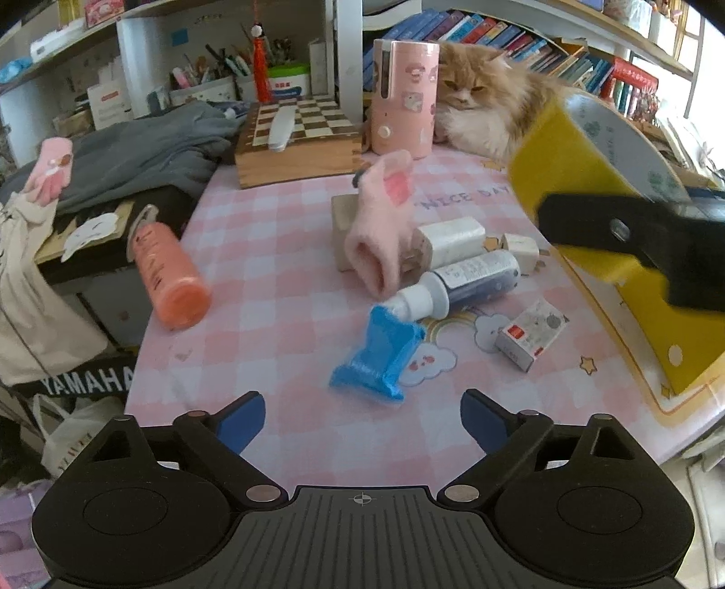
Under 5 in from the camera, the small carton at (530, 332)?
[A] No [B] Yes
A
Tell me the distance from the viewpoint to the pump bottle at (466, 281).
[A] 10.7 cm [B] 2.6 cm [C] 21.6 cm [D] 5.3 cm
C
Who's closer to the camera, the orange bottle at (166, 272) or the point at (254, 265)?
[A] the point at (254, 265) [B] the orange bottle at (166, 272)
B
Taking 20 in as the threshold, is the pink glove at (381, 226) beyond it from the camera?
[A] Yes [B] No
B
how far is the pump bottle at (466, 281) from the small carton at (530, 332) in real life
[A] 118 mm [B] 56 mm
B
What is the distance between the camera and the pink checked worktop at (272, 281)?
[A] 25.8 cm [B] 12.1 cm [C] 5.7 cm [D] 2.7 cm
A
